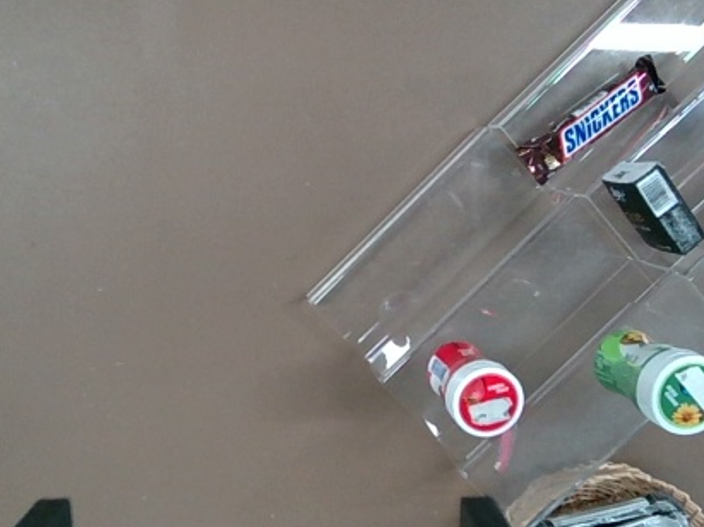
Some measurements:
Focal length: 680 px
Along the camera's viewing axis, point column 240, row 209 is 600 mm out.
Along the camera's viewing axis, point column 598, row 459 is 590 mm out.
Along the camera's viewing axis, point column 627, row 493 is 619 mm out.
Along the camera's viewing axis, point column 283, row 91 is 592 mm out.
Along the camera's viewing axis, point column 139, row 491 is 623 mm out.
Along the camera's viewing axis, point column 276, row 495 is 636 mm out.
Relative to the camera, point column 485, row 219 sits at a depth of 623 mm.
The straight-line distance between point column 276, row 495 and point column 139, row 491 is 128 mm.
